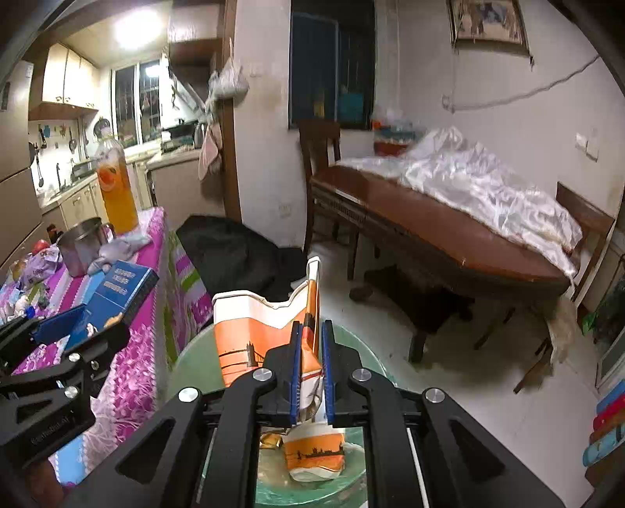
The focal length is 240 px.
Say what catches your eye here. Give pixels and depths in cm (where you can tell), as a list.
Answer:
- chair [320,164]
- green bin [187,359]: 24.9 cm
- crumpled orange-and-white paper cup [258,331]: 13.4 cm
- dark wooden bench [449,238]: 46.4 cm

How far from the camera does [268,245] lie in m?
1.583

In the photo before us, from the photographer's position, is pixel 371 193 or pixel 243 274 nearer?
pixel 371 193

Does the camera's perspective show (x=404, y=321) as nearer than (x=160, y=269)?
No

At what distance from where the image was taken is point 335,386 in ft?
0.231

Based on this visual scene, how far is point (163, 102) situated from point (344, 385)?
382.2 centimetres

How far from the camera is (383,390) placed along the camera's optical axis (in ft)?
0.213

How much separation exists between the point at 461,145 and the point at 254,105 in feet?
4.233

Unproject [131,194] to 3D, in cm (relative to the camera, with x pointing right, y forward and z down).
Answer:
(-50.9, 51.1, -20.6)

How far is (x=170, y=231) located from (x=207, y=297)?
0.312 m

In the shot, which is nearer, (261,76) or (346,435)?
(346,435)

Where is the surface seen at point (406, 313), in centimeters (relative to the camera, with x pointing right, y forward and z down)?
(44.6, 105.2, 21.9)

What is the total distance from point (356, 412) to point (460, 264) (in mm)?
433

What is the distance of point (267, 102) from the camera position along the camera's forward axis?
3.943 ft

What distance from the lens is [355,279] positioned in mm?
1542

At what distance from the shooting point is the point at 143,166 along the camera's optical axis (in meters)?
2.211

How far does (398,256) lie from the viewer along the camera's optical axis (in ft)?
1.820

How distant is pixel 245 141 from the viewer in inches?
50.21
